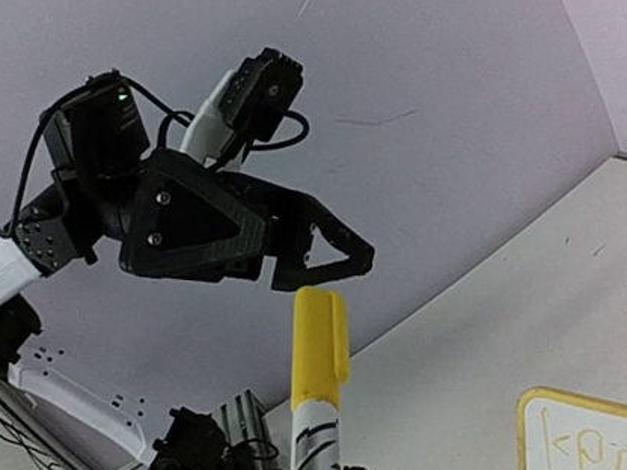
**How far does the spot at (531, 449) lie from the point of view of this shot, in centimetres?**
28.4 centimetres

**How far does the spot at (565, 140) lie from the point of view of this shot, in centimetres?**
77.1 centimetres

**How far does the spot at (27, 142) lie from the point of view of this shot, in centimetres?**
59.9 centimetres

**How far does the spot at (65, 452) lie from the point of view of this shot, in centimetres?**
72.2 centimetres

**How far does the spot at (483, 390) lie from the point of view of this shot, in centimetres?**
56.4 centimetres

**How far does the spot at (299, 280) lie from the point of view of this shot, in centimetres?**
32.8 centimetres

